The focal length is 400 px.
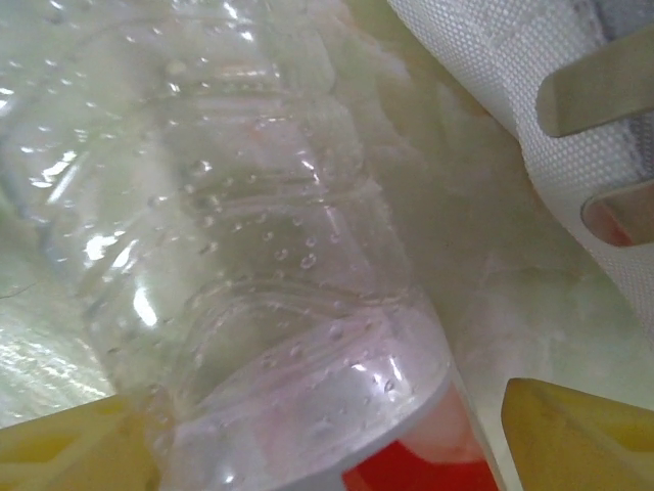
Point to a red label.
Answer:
(429, 463)

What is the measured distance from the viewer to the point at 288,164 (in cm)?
10.9

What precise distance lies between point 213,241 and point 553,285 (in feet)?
0.34

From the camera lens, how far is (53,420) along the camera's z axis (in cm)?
7.4

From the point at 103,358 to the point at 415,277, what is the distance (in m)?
0.10

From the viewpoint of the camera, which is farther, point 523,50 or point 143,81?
point 143,81

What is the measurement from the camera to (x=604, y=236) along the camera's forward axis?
0.07 metres

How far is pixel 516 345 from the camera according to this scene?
0.411ft

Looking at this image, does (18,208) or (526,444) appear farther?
(18,208)

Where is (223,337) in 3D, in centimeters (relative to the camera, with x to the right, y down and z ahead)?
(-2.7, 2.3, 10.2)

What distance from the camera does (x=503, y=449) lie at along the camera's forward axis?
0.426 ft

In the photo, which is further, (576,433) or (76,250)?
(76,250)

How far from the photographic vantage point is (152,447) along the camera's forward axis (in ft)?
0.28

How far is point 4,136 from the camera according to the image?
11.4cm

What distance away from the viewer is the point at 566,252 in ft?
0.40

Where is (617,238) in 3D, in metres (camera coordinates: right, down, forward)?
(0.048, -0.001, 0.066)

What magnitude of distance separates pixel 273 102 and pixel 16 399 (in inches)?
4.81

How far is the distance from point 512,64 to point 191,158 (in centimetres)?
8.0
